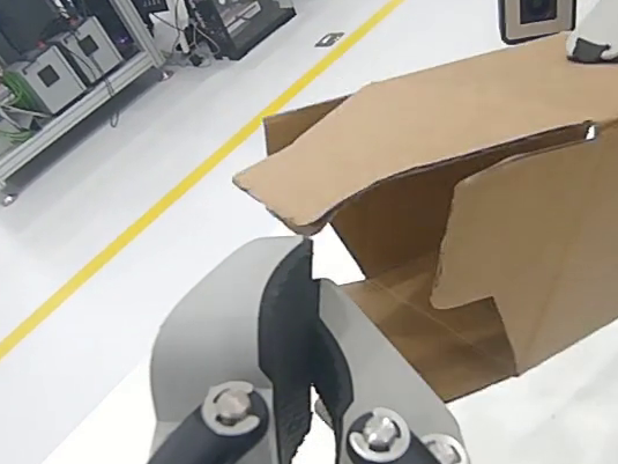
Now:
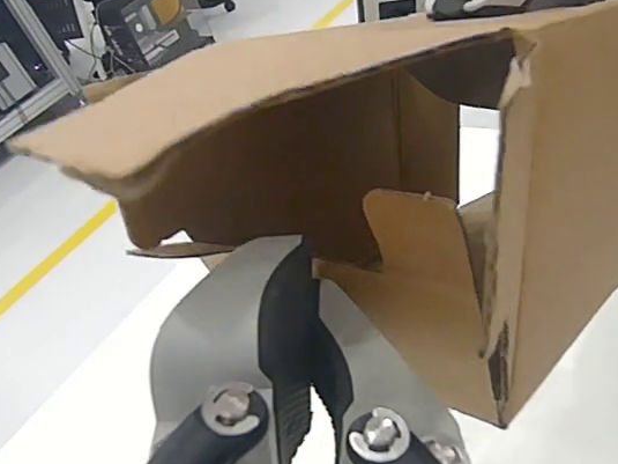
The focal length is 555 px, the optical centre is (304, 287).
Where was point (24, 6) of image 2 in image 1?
out of view
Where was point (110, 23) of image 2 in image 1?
out of view
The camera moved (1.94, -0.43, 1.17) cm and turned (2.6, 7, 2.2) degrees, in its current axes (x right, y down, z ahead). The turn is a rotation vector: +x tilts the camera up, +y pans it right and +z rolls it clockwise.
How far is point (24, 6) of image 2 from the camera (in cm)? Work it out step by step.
Same point in image 1: out of view, so can't triangulate
Depth by eye ≈ 263.4 cm
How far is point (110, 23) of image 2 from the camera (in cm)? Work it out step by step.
Same point in image 1: out of view, so can't triangulate
Depth by eye ≈ 264.5 cm
